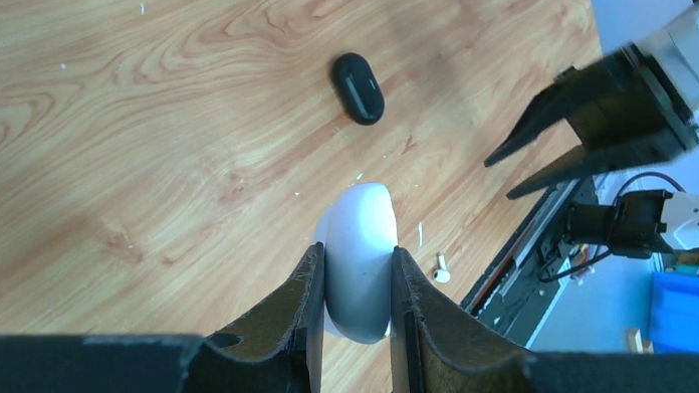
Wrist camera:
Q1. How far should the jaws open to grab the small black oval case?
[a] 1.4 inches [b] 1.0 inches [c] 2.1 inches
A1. a

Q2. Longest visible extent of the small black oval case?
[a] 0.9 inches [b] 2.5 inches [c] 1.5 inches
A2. b

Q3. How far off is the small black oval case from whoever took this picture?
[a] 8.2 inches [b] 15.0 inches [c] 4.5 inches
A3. b

